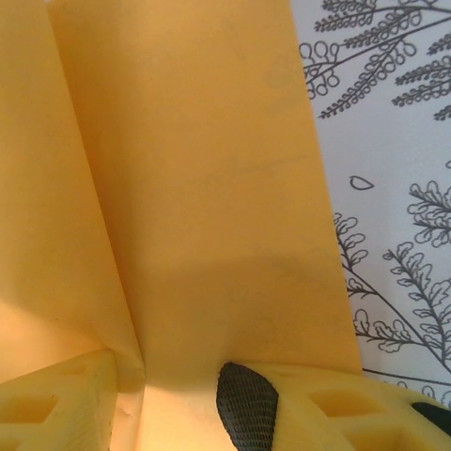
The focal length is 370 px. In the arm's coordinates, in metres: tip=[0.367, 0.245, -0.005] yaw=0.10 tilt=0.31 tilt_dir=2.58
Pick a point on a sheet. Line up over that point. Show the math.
Sheet: pixel (189, 188)
Spot straight below the gripper: (186, 365)
Gap right in the picture ≈ 0.003 m
Gap up in the picture ≈ 0.045 m
Picture right, in the arm's axes = (cos(yaw), sin(yaw)) = (cos(0.10), sin(0.10)) = (0.995, 0.100)
Picture up, in the arm's axes = (-sin(yaw), cos(yaw)) = (-0.100, 0.995)
Move = gap right × picture right + gap up × picture up = 0.003 × (0.995, 0.100) + 0.045 × (-0.100, 0.995) = (-0.002, 0.045) m
Goal = tip + move = (0.367, 0.245) + (-0.002, 0.045) = (0.365, 0.290) m
Distance to move = √((-0.002)² + 0.045²) = 0.045 m
Lined up already (within 0.02 m)? 0.045 ≥ 0.02, so no
